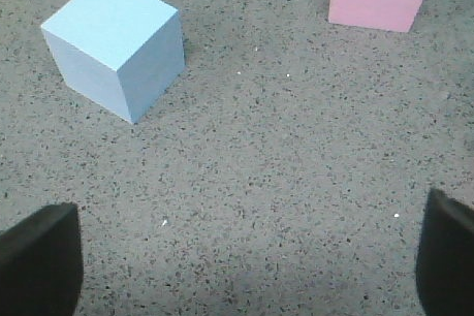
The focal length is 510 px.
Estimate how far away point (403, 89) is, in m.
0.366
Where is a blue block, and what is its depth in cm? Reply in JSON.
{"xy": [115, 38], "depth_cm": 30.3}
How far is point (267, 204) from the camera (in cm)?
31.4
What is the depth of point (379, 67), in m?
0.375
